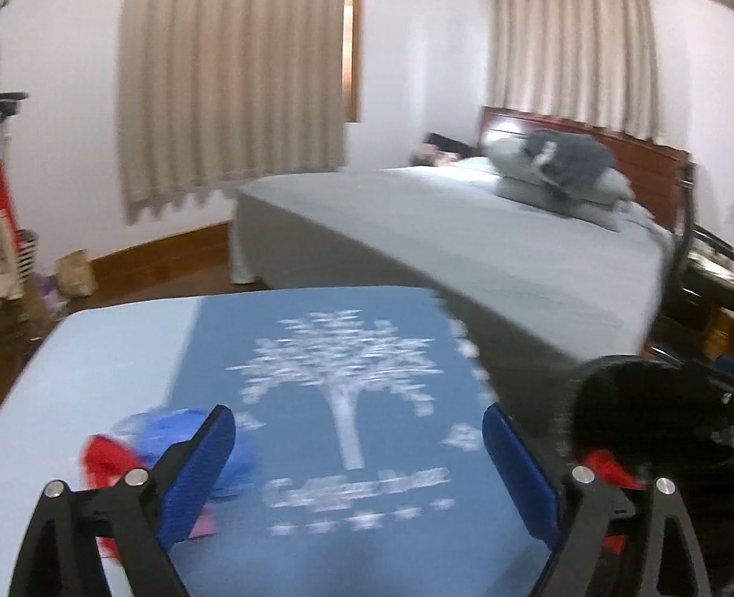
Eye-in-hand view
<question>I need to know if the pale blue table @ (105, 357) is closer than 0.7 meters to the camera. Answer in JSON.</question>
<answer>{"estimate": true}</answer>
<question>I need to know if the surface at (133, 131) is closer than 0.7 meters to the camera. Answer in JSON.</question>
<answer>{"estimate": false}</answer>
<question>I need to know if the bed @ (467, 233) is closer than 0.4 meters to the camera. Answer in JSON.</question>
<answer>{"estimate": false}</answer>
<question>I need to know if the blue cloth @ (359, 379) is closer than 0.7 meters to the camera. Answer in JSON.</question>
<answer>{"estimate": true}</answer>
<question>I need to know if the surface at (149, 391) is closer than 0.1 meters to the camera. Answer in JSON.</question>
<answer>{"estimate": false}</answer>
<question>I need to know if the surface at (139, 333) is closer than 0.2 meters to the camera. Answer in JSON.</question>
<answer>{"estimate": false}</answer>
